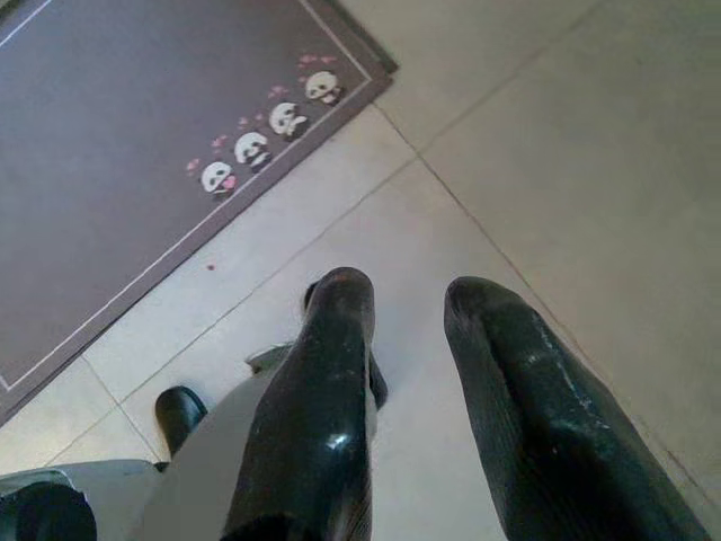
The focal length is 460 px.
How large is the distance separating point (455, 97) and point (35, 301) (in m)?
0.677

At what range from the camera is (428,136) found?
0.630 metres

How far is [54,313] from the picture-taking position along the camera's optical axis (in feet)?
2.170

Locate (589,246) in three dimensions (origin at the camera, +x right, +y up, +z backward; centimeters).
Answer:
(31.3, 2.2, -60.8)

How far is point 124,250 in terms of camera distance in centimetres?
65.3

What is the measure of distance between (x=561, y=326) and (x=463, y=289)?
585 mm

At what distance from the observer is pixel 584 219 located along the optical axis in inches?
23.98

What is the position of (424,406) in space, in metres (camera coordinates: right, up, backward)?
(0.090, -0.197, -0.618)

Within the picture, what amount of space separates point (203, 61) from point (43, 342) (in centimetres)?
47.2

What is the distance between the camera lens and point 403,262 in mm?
629

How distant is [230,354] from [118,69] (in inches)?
17.41

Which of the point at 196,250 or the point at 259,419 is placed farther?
the point at 196,250

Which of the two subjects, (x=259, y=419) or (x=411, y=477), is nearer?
(x=259, y=419)

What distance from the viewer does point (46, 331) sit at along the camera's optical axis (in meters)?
0.662

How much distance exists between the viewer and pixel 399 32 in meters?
0.634

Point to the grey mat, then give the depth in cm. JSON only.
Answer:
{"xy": [123, 135], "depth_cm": 65.1}

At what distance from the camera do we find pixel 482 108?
0.625 meters
